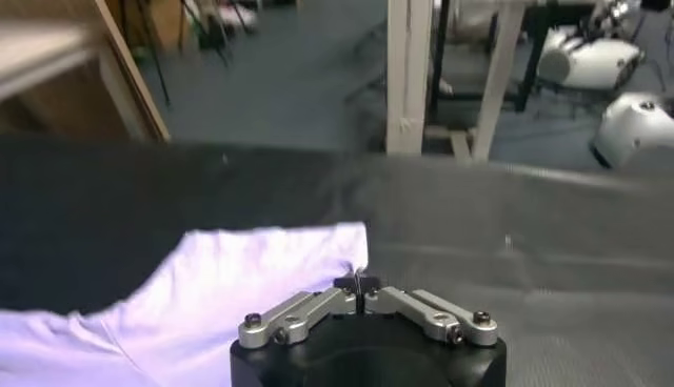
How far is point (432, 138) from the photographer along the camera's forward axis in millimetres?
1839

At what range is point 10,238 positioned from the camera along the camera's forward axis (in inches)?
12.05

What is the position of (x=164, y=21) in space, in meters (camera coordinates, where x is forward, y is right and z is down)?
(3.253, -1.651, -1.691)

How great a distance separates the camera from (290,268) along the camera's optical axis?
259 mm

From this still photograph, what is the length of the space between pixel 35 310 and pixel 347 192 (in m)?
0.25

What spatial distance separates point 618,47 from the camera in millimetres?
2003

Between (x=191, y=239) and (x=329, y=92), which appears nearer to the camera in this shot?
(x=191, y=239)

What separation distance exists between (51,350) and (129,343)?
0.05 metres

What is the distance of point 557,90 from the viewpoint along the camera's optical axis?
215.9cm

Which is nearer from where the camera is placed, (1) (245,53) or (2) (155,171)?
(2) (155,171)

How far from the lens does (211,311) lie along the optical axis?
0.773 feet

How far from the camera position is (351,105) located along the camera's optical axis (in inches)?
87.76

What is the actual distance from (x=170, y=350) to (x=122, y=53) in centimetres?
94.9

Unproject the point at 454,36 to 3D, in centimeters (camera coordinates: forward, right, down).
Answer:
(296.8, 99.6, -141.1)

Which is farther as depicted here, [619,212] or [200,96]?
[200,96]

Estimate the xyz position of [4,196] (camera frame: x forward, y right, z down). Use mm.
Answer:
(353, -343, -4)

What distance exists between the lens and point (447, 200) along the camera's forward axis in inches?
12.06

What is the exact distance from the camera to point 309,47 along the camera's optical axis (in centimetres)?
313.8

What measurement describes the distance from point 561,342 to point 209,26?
3917 mm

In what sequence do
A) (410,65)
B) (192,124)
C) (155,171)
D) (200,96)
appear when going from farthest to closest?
(200,96)
(192,124)
(410,65)
(155,171)

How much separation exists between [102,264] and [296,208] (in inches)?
6.39

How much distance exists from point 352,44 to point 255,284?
3219 millimetres

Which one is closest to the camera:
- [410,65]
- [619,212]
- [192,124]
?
[619,212]
